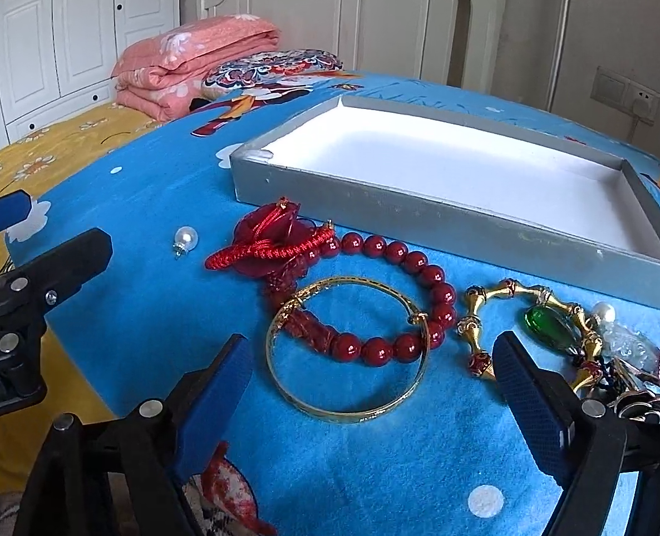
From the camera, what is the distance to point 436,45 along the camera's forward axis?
2.457 ft

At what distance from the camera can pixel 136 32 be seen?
58.58 inches

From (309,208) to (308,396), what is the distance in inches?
4.44

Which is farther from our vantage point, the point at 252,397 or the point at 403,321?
the point at 403,321

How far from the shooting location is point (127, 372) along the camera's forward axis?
0.419 ft

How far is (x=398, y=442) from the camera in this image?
106mm

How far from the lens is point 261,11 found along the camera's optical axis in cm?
110.7

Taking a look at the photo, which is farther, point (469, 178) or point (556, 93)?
point (556, 93)

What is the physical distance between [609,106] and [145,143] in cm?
92.4

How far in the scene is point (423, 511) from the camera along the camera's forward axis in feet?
0.28

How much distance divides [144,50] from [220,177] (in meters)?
1.19

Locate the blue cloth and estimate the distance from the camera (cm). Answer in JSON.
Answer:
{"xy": [425, 465], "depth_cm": 9.9}

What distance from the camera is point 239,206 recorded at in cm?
22.0

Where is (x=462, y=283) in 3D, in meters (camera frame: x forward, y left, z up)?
(0.161, -0.065, -0.008)

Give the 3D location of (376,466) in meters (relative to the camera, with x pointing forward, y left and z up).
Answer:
(0.100, -0.013, -0.066)

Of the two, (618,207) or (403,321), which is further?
(618,207)

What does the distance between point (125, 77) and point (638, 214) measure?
1600 millimetres

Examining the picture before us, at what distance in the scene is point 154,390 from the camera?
0.12 meters
